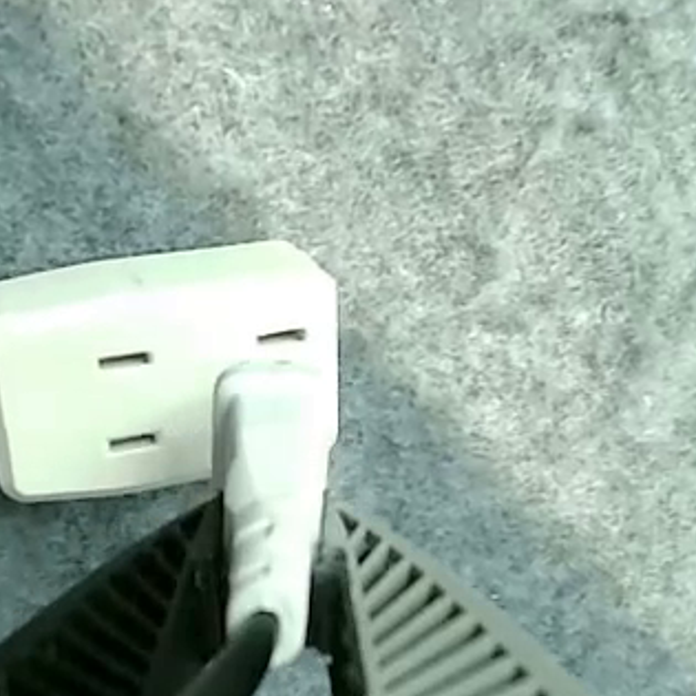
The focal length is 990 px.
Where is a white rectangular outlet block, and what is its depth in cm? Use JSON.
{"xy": [104, 396], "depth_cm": 13.8}
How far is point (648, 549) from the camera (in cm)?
20.6
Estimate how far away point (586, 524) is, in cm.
19.8
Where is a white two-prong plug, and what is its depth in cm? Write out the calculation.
Location: (268, 462)
Edge pixels: (264, 610), (275, 361)
Apparent size = √((275 - 264)² + (610 - 361)²) = 249 px
True size ≈ 3.2 cm
Distance = focal length × true size / apparent size = 990 × 3.2 / 249 = 12.7 cm
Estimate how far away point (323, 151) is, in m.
0.152
